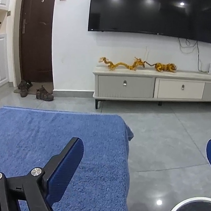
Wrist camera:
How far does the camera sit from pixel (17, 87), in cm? 243.8
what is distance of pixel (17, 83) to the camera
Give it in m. 2.517
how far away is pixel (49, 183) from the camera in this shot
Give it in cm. 7.4
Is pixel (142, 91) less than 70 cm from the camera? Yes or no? no
